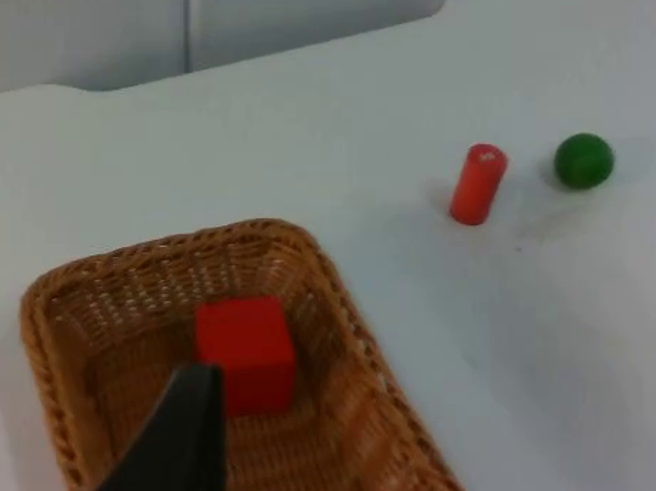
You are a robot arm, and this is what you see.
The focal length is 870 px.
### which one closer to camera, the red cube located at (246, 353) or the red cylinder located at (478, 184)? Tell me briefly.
The red cube is closest.

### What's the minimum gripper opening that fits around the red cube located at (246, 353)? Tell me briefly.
Just about 0.051 m.

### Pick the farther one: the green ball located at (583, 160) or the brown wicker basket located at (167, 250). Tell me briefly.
The green ball, it's more distant.

